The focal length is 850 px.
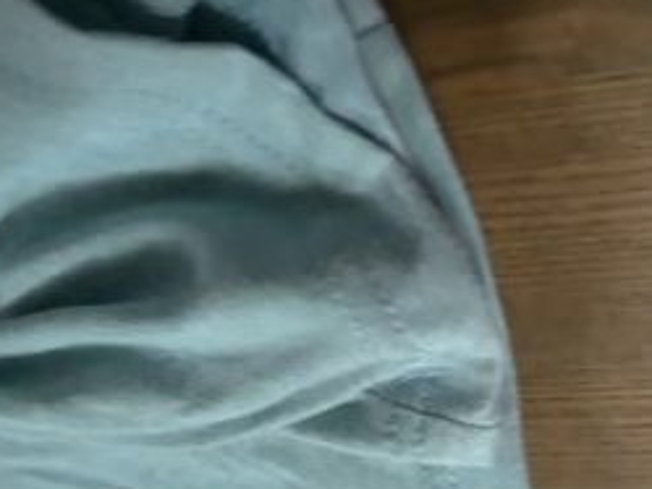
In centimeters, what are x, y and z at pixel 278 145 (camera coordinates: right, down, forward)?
(-0.7, -1.6, 14.0)

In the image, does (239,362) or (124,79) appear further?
(239,362)

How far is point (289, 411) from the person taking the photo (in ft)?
0.531

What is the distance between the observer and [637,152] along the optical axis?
137 millimetres

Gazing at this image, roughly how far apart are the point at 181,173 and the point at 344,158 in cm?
2.8

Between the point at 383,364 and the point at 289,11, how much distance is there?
0.203 feet

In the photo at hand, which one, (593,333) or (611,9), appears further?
(593,333)

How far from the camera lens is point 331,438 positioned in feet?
0.547

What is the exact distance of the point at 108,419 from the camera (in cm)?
16.8

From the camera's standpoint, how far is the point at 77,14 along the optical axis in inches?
5.22

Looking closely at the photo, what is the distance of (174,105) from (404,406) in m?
0.068

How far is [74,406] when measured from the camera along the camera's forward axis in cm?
16.9

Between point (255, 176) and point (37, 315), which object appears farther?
point (37, 315)

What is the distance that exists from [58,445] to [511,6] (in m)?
0.139

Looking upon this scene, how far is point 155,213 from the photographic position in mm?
151

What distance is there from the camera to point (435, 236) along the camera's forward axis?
0.140 meters

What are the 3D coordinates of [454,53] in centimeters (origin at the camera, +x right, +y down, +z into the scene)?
(2.1, -3.1, 13.8)

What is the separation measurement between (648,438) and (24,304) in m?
0.124

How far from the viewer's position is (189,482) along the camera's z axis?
20.2 cm

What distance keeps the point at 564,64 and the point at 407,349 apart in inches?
2.17

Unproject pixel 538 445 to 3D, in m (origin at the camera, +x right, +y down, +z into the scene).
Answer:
(0.045, 0.043, 0.177)
